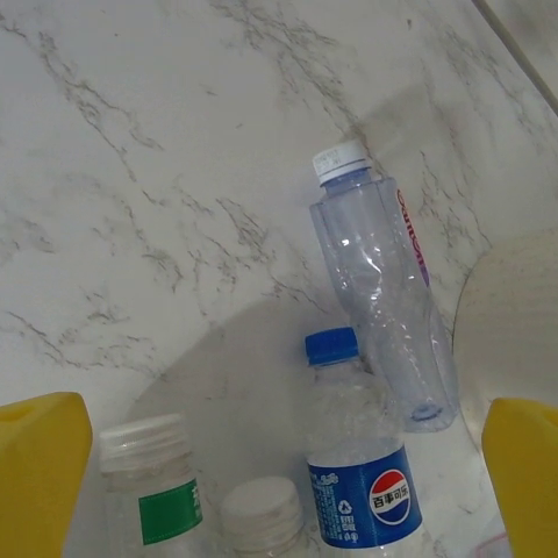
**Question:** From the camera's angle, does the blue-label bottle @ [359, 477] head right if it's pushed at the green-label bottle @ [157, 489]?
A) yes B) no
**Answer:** B

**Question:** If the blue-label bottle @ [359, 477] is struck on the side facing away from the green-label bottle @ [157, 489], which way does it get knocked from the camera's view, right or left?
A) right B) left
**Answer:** B

